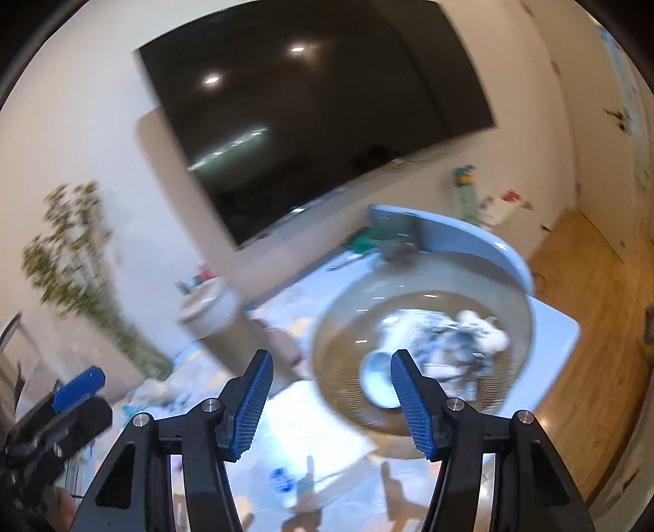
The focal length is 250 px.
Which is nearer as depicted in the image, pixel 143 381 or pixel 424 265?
pixel 424 265

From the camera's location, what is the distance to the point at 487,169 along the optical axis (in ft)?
2.64

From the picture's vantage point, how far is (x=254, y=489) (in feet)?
0.62

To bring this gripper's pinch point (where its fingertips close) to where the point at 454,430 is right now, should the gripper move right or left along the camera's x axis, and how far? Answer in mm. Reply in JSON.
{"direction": "right", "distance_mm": 38}

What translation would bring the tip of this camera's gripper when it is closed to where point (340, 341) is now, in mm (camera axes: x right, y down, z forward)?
(14, 34, 214)

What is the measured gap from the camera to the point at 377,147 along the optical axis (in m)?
0.51

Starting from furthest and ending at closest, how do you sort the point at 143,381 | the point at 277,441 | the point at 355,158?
1. the point at 143,381
2. the point at 355,158
3. the point at 277,441

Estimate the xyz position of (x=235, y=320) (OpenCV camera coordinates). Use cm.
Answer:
(-9.5, 3.0, 24.1)

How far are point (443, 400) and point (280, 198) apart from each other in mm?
477

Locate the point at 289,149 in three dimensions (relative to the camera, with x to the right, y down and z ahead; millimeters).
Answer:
(-80, -281, 442)

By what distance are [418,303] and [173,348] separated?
621 mm

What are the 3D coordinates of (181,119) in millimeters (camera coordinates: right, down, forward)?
(-281, -325, 335)

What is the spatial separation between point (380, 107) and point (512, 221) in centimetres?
98.8

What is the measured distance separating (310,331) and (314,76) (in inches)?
20.73

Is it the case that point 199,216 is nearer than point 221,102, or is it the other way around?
point 221,102

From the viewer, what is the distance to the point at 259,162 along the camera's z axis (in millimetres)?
431

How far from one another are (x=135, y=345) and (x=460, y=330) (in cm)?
68.0

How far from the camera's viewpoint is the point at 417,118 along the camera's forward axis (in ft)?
1.68

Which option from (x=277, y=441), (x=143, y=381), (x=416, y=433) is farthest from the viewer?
(x=143, y=381)

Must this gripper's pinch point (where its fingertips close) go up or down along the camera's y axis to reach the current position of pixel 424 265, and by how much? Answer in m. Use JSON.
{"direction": "up", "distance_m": 0.075}

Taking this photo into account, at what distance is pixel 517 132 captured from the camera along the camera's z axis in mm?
812

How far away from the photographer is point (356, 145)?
1.604 feet

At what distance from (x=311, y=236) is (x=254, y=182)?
0.758ft

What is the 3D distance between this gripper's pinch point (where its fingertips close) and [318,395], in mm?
154

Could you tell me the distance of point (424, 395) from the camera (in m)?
0.08

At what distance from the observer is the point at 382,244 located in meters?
0.45

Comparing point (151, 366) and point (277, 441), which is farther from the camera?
point (151, 366)
